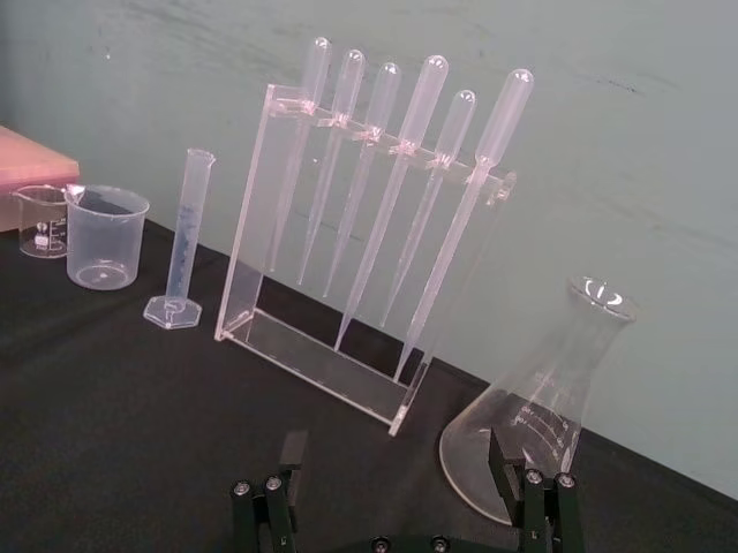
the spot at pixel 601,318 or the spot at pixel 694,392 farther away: The spot at pixel 694,392.
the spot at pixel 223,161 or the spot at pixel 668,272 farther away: The spot at pixel 223,161.
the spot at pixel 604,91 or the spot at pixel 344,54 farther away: The spot at pixel 344,54.
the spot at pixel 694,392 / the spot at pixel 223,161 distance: 30.0 inches.
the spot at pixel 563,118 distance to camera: 21.4 inches.
